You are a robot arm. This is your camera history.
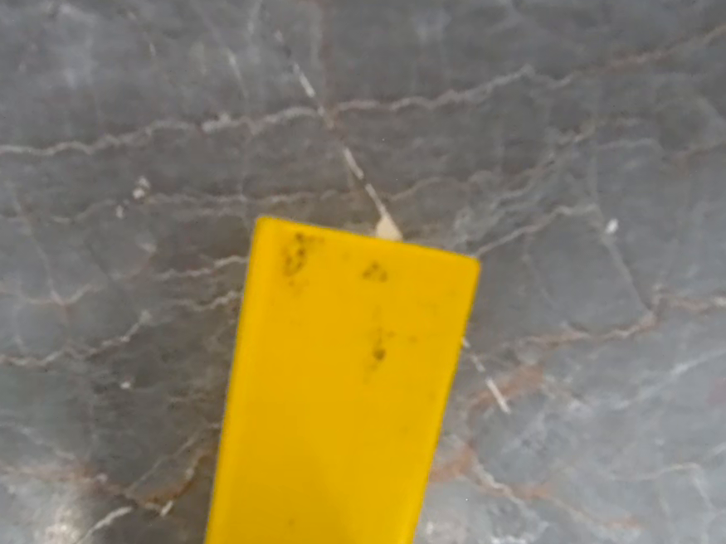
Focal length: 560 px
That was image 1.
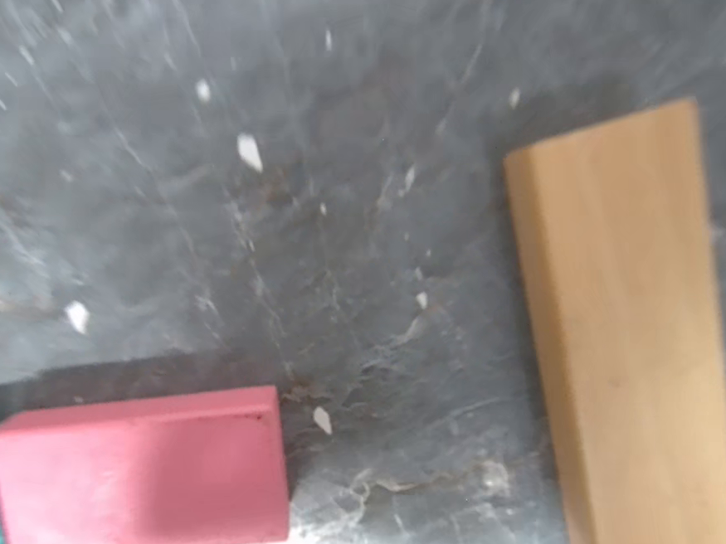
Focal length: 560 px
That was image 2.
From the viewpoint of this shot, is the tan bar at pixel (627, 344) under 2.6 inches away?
Nope
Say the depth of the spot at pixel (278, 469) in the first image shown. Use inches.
2.8 inches
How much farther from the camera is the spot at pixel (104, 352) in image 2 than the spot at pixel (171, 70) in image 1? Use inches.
1.6 inches
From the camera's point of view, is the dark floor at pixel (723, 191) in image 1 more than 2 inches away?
Yep
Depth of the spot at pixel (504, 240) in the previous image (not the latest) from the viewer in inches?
3.6 inches
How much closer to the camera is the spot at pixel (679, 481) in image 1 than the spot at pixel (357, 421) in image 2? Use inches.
0.8 inches
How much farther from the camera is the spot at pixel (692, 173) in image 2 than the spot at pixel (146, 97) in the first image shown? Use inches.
1.4 inches
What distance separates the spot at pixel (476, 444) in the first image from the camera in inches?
3.7 inches
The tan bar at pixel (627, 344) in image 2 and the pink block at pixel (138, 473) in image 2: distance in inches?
3.9 inches
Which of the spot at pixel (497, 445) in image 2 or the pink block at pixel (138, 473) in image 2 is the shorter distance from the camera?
The pink block at pixel (138, 473) in image 2
